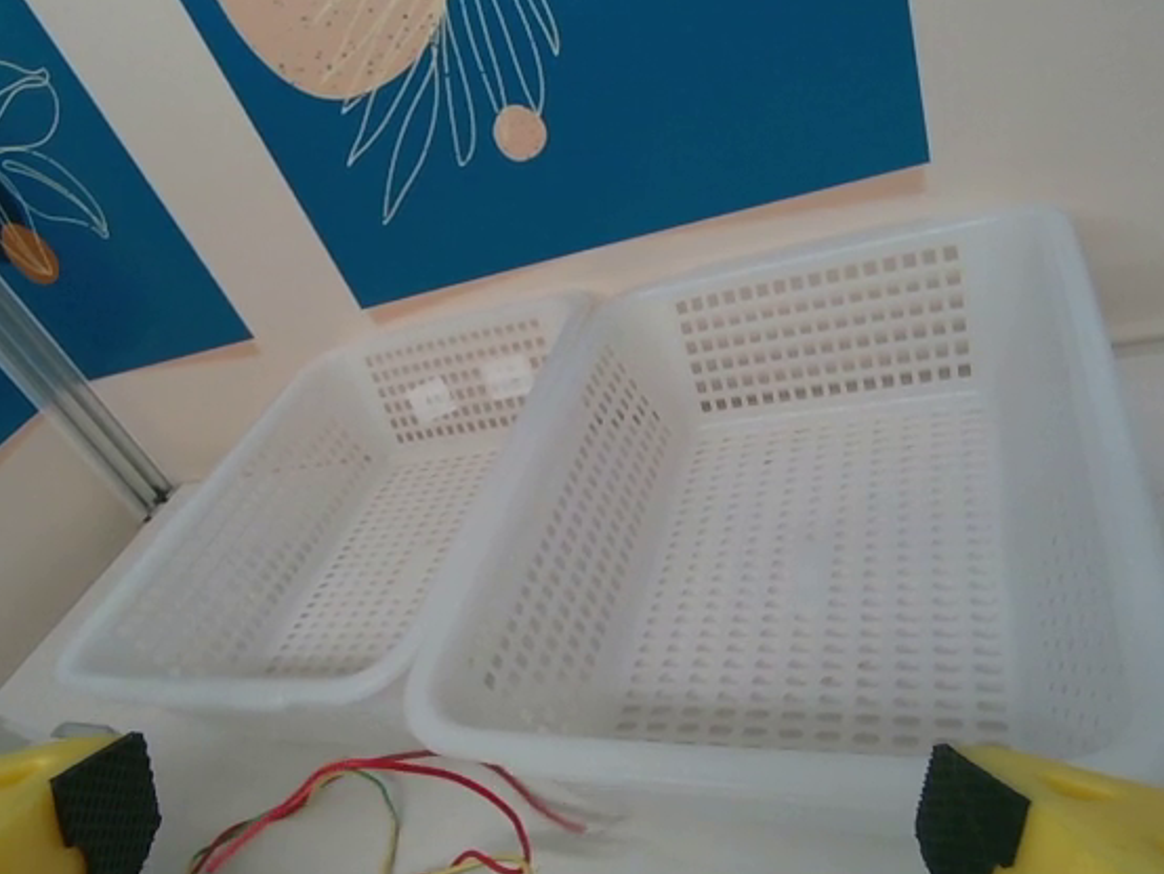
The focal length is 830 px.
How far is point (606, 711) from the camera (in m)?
0.41
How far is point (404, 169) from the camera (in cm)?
56.8
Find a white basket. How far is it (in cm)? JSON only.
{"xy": [812, 522], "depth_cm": 45.3}
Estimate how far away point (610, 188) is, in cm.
53.0
